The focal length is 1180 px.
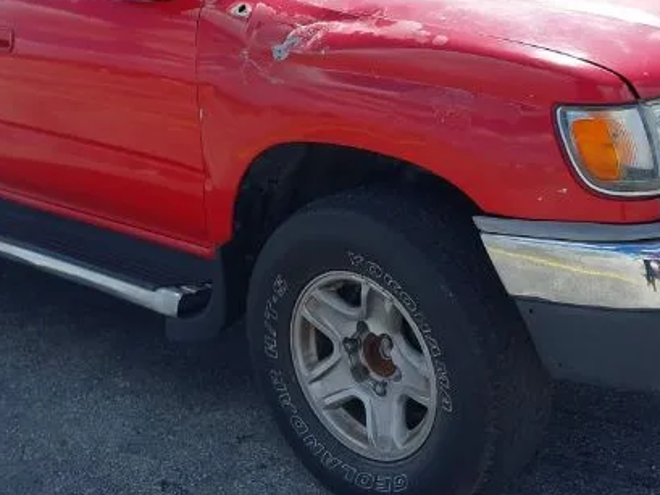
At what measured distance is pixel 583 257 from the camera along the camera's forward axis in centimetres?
271

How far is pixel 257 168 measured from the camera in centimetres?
344

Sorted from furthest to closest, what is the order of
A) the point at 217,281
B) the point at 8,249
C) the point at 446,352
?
the point at 8,249
the point at 217,281
the point at 446,352

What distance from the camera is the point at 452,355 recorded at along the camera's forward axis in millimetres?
2936

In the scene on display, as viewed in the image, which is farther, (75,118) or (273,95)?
(75,118)

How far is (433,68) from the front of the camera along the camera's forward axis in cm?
289

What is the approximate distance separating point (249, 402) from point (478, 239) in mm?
1389

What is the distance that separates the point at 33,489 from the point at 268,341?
2.83ft

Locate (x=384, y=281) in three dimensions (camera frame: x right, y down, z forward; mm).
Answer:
(141, 86, 3052)

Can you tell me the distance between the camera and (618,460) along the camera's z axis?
3535 millimetres

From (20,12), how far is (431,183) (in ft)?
5.74

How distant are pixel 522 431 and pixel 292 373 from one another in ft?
2.38

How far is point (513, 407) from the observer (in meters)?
2.97

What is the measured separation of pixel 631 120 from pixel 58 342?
2777 millimetres

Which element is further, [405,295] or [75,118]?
[75,118]

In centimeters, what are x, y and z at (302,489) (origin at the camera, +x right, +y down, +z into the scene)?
(-8, 71, 351)

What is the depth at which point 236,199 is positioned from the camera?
3.52 m

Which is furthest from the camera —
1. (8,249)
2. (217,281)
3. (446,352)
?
(8,249)

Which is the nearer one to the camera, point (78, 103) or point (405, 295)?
point (405, 295)

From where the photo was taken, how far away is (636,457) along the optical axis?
11.6 feet

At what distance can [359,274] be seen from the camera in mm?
3118

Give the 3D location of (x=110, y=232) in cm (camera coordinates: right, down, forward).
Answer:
(-77, -5, 413)

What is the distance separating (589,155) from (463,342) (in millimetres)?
552
